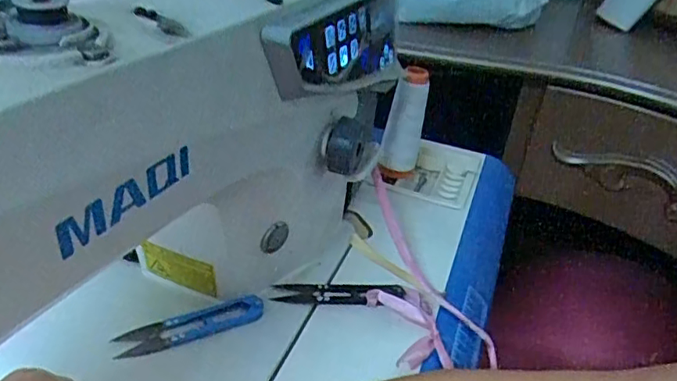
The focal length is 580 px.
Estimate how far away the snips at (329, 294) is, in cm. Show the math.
Edges: (271, 297), (403, 298)
Physical size ≈ 10.3 cm
Apparent size = √((403 − 271)² + (298 − 297)²) = 132 px
Distance = focal length × physical size ÷ apparent size = 580 × 10.3 ÷ 132 = 45.3 cm
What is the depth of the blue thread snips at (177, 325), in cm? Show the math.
Edges: (116, 355), (264, 310)
Physical size ≈ 10.8 cm
Apparent size = √((264 − 116)² + (355 − 310)²) = 155 px
Distance = focal length × physical size ÷ apparent size = 580 × 10.8 ÷ 155 = 40.4 cm
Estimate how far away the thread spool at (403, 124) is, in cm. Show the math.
Edges: (413, 65), (394, 180)
Physical size ≈ 11.8 cm
Apparent size = √((413 − 394)² + (180 − 65)²) = 117 px
Distance = focal length × physical size ÷ apparent size = 580 × 11.8 ÷ 117 = 58.5 cm
